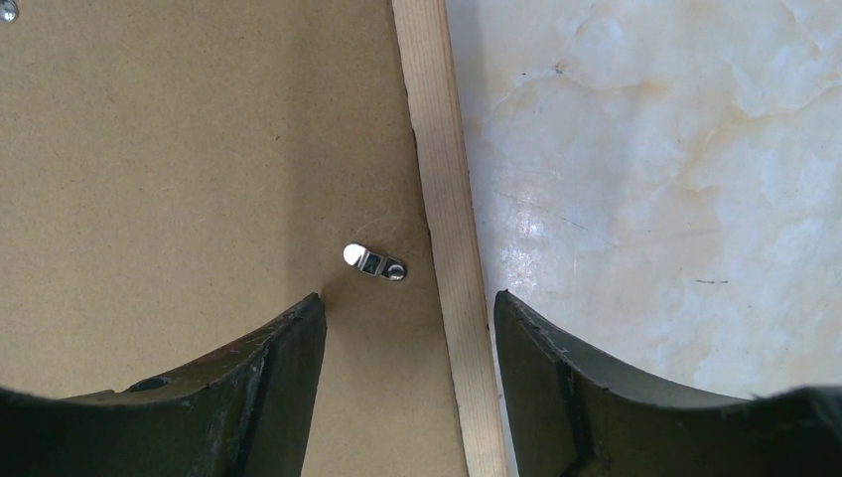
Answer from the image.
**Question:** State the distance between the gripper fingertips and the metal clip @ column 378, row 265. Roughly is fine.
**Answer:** 16 millimetres.

